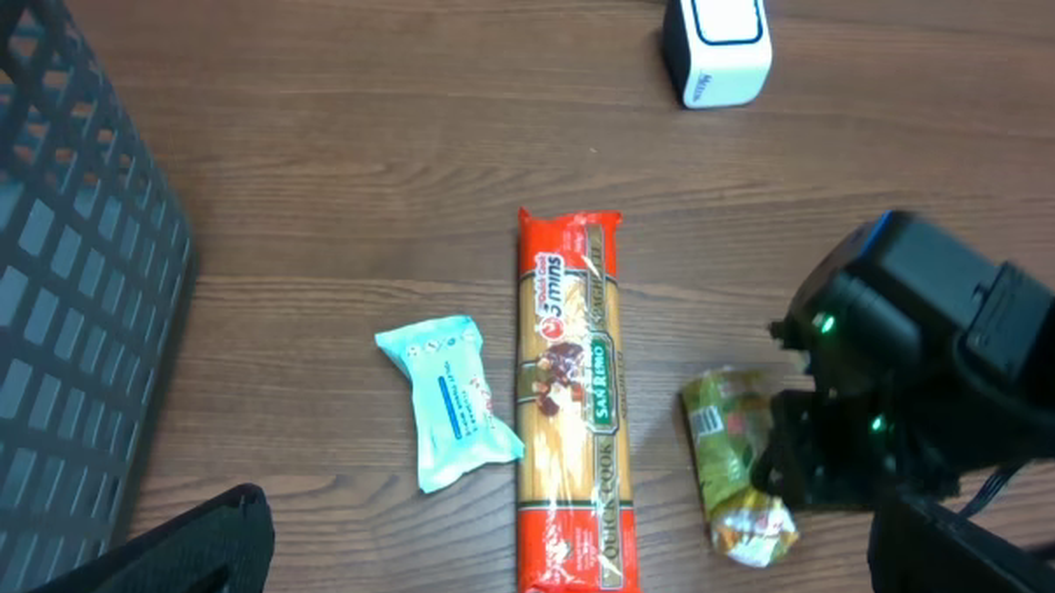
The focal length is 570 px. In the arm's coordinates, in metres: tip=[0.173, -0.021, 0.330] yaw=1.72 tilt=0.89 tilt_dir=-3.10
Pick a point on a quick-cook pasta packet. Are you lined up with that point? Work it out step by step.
Quick-cook pasta packet: at (578, 536)
Spot straight below the gripper: (491, 562)
Offset right in the image: about 0.057 m
Offset up in the image: about 0.017 m
Image right, in the arm's axes = (cos(yaw), sin(yaw)) = (cos(1.72), sin(1.72)) = (-0.149, 0.989)
Image up, in the arm's axes = (-sin(yaw), cos(yaw)) = (-0.989, -0.149)
Move = offset right * image right + offset up * image up = 0.057 * (-0.149, 0.989) + 0.017 * (-0.989, -0.149) = (-0.025, 0.054) m
Goal = tip + move = (0.173, -0.021) + (-0.025, 0.054) = (0.148, 0.033) m
Length of the move = sqrt((-0.025)^2 + 0.054^2) = 0.060 m
Lined up (within 0.02 m)? 0.060 >= 0.02, so no
